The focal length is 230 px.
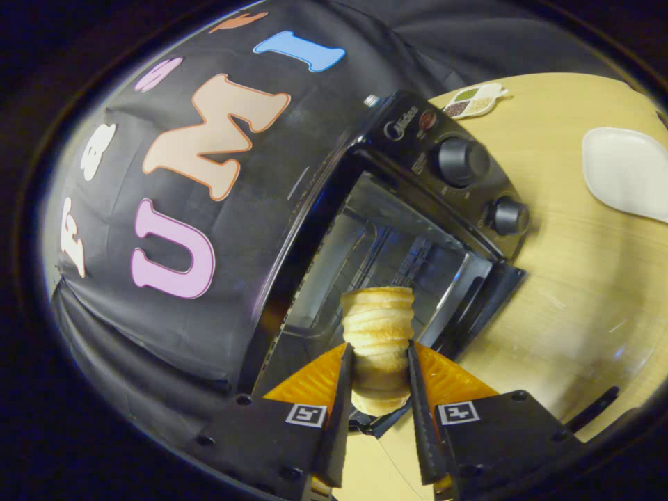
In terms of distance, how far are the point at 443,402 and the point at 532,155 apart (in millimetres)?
324

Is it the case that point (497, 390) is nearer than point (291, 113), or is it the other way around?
point (497, 390)

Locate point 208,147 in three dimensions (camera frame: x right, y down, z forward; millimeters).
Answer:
(-346, -301, 469)

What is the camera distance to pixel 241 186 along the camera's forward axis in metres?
0.538

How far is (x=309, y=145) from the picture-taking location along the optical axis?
54.4 cm

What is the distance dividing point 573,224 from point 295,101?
65.9 centimetres

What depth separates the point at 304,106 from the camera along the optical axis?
496mm

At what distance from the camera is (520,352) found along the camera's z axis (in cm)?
12.3

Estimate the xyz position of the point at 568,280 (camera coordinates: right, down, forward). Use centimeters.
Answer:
(19.2, 2.7, 11.1)

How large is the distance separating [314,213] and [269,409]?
106 mm

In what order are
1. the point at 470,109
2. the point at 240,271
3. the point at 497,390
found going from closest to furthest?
the point at 497,390 → the point at 470,109 → the point at 240,271

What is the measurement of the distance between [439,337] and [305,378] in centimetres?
13.7

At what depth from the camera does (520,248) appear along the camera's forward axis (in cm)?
16.9

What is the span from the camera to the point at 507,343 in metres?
0.139

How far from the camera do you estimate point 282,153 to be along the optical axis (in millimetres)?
535

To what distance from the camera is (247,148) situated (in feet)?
1.655

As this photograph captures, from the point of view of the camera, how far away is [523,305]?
143mm

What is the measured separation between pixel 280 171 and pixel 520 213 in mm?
549

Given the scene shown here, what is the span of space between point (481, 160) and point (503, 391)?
0.211 m

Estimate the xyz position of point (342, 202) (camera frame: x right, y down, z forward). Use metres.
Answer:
(0.004, -0.030, 0.122)

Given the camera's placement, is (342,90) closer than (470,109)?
No

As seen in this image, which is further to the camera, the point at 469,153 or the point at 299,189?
the point at 299,189

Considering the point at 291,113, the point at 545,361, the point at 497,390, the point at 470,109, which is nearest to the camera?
the point at 545,361
